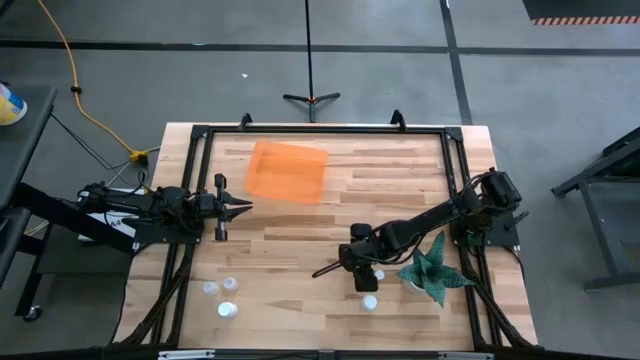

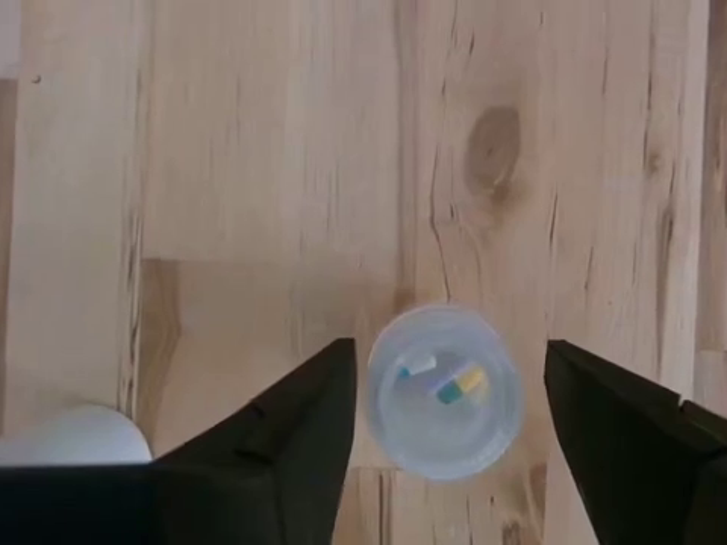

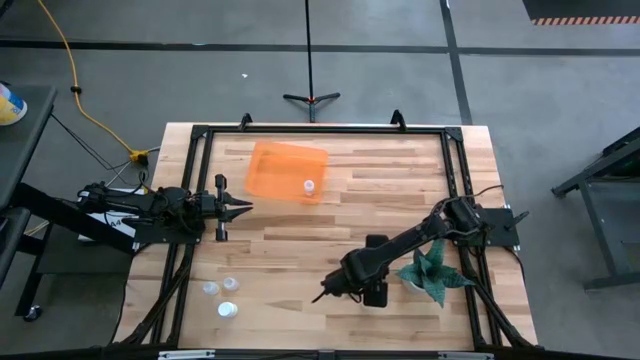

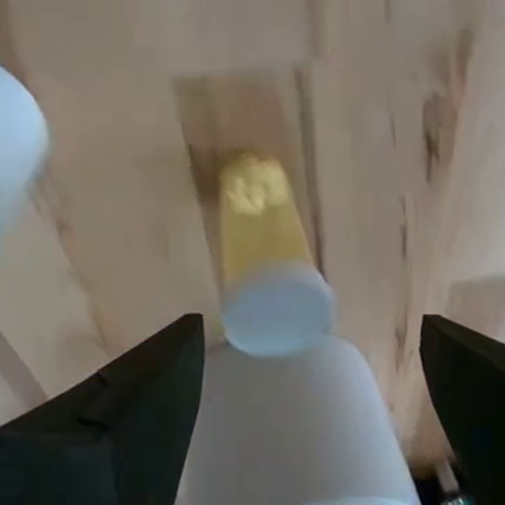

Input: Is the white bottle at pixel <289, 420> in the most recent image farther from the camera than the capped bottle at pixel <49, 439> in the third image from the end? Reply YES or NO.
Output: YES
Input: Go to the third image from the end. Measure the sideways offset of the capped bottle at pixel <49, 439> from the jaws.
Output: 108 mm to the left
